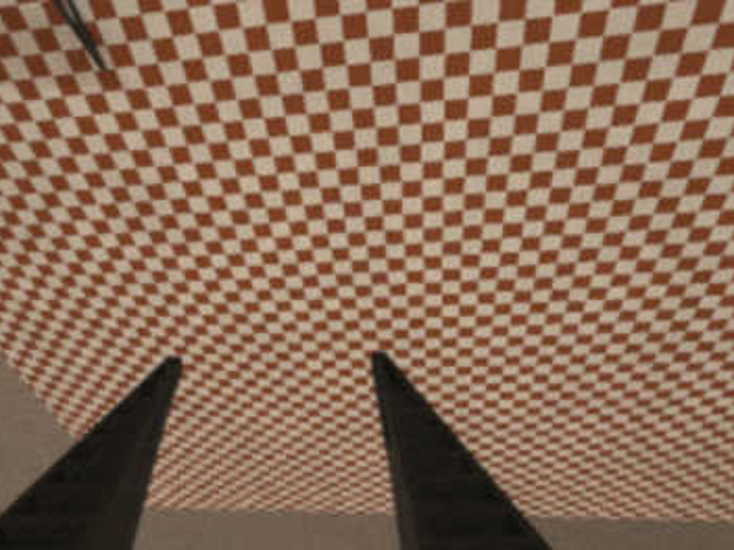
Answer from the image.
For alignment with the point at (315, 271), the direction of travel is right.
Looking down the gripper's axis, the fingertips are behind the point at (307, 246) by 25.4 cm.
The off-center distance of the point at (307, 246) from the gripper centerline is 0.6 cm right.
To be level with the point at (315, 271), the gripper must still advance 26.0 cm.
